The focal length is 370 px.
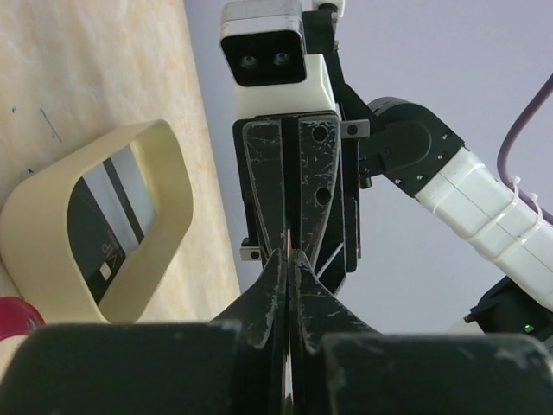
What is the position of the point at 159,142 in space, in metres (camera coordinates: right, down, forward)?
(-0.105, -0.058, 0.337)

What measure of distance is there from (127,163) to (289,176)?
0.590 ft

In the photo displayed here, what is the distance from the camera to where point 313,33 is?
0.190 metres

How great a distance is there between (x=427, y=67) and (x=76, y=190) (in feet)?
1.911

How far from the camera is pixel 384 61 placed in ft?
2.057

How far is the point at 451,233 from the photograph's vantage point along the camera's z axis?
0.674 metres

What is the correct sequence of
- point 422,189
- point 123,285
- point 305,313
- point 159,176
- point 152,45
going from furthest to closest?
point 152,45 → point 159,176 → point 422,189 → point 123,285 → point 305,313

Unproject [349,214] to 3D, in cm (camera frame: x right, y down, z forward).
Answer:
(4.5, 0.4, 22.7)

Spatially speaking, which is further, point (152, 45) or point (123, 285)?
point (152, 45)

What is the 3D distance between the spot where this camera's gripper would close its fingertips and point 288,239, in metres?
0.043

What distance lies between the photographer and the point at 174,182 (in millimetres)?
358

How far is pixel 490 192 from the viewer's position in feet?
0.973

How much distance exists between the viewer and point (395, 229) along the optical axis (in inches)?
27.08

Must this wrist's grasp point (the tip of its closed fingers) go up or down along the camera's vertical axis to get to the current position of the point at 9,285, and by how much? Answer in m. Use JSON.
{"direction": "down", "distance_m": 0.022}

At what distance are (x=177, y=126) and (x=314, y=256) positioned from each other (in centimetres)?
33.9

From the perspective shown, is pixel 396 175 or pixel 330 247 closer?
pixel 330 247

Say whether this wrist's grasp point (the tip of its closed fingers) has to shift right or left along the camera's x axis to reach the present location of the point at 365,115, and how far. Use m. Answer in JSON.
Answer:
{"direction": "right", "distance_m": 0.062}

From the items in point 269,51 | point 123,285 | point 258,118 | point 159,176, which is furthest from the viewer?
point 159,176

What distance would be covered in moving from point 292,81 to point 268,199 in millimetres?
67

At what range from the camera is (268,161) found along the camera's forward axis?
0.202 m

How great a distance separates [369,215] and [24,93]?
0.570 meters

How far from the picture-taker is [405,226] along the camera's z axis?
683mm

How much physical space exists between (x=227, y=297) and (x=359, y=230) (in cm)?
40.4

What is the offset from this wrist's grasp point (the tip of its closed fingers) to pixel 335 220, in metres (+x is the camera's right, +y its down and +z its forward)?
(0.031, -0.011, 0.072)

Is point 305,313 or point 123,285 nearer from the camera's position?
point 305,313

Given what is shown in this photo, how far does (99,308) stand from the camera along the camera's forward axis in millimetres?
248

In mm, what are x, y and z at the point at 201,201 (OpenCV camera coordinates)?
(-104, -8, 526)
